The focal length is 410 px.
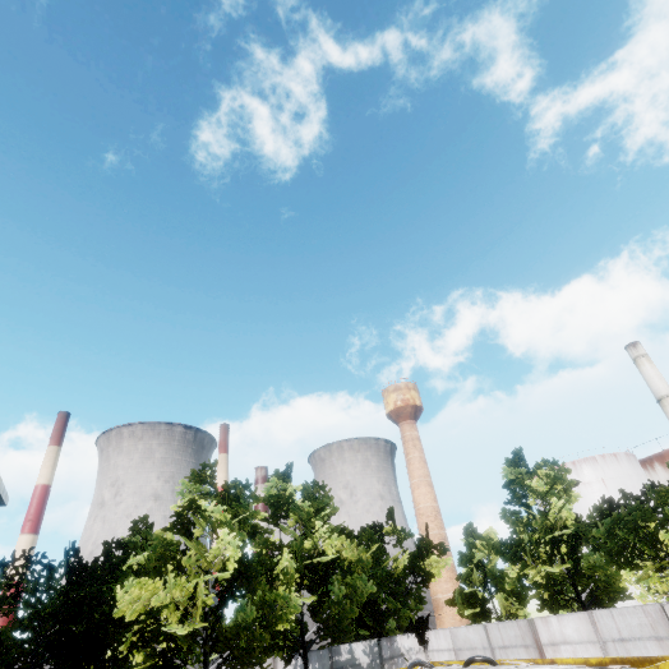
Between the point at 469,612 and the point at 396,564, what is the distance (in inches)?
223

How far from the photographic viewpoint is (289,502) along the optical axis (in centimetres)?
1921

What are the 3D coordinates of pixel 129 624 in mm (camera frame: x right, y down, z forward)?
(-6043, 8668, 12105)

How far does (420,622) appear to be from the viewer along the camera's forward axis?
22813 mm

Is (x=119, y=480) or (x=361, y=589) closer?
(x=361, y=589)

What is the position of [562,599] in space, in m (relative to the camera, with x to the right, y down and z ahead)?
(10.85, 12.67, 18.74)

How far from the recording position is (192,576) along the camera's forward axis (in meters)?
13.2

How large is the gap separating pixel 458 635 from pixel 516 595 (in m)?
5.30

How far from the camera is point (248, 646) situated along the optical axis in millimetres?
13039

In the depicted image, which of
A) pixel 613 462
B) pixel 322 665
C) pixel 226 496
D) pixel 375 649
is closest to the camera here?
pixel 226 496

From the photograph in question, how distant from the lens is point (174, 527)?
48.6ft

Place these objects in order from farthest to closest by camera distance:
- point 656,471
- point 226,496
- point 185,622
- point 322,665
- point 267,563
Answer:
point 656,471, point 322,665, point 267,563, point 226,496, point 185,622

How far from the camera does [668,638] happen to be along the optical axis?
41.5 ft

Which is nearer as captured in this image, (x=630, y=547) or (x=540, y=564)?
(x=630, y=547)

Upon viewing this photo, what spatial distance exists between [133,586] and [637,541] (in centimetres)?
1823

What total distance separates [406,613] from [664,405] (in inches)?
1341

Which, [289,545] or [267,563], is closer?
[267,563]

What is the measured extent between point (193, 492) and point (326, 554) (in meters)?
6.91

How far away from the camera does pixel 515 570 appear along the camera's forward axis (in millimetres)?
18862

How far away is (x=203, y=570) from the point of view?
1506 cm

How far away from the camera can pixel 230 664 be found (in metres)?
12.5

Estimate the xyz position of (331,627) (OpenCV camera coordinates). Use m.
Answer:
(-0.10, 12.77, 17.38)

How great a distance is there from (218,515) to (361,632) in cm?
1356
